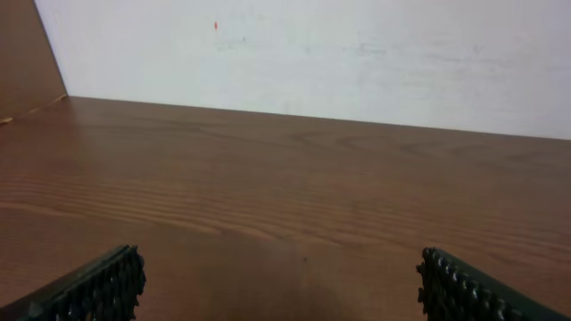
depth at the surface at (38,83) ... 57.7 cm
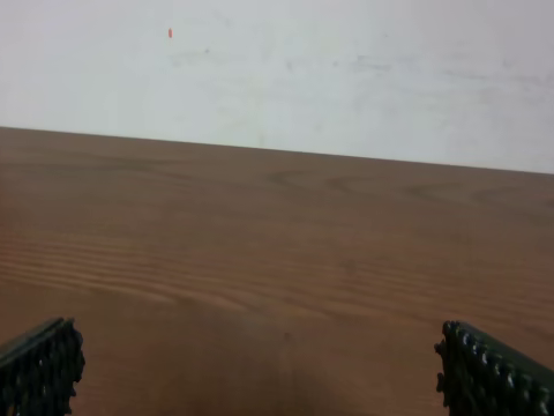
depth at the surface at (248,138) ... 61.0 cm
